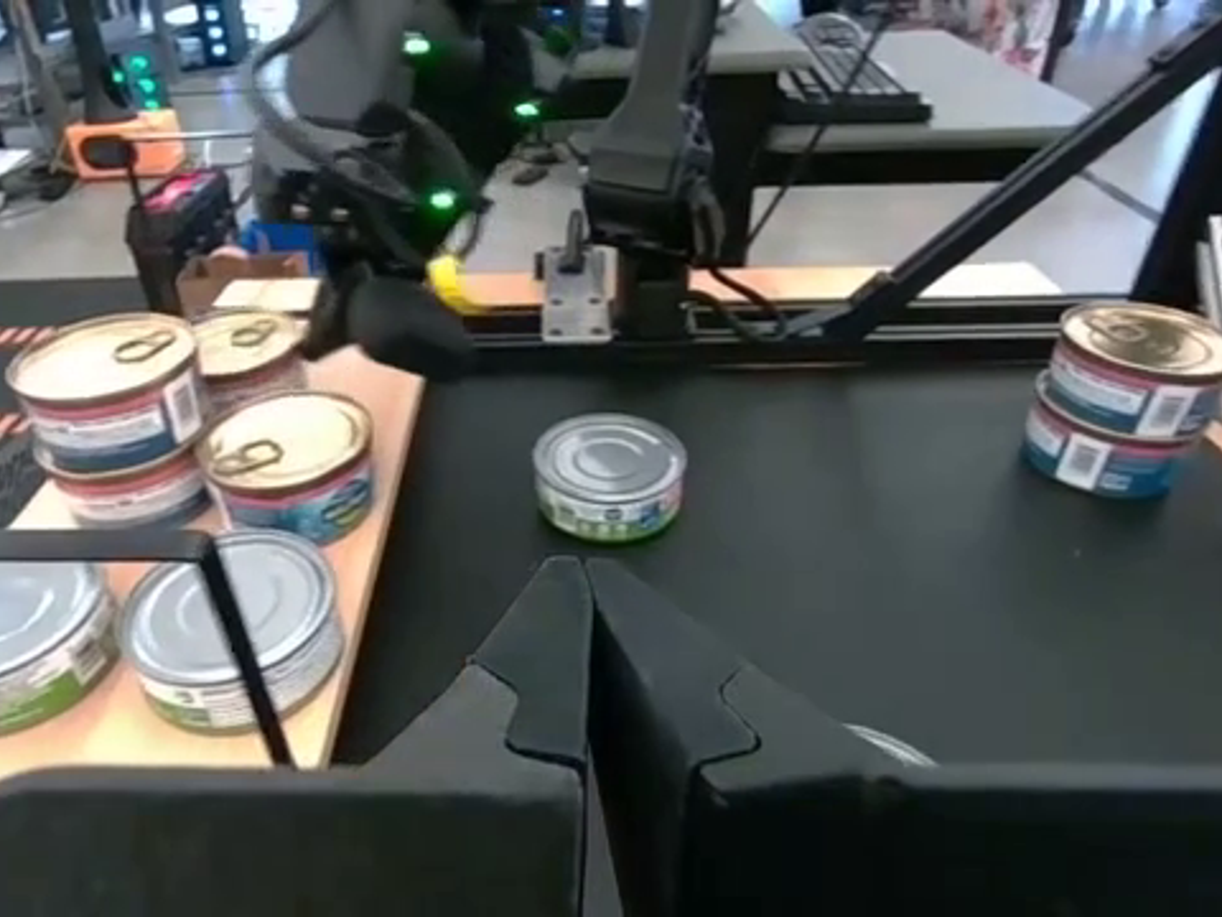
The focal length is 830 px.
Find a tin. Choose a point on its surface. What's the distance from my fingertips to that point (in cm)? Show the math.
Where the fingertips would meet: pixel (579, 611), depth: about 11.0 cm
Tin: pixel (103, 380), depth: about 37.8 cm
Ahead = object depth - fingertip depth = 37.8 - 11.0 = 26.8 cm
Right of the fingertips: about -19.4 cm
Down from the fingertips: about -5.8 cm
Total distance = sqrt(ahead^2 + right^2 + down^2) = sqrt(26.8^2 + (-19.4)^2 + (-5.8)^2) = 33.6 cm
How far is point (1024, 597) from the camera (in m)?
0.414
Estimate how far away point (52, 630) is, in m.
0.321
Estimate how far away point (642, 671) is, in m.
0.075
